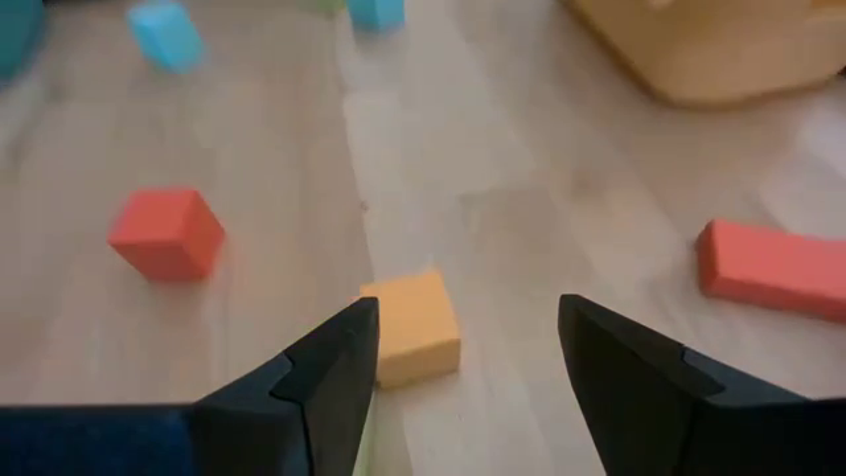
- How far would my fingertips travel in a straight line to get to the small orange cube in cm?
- Approximately 3.8 cm
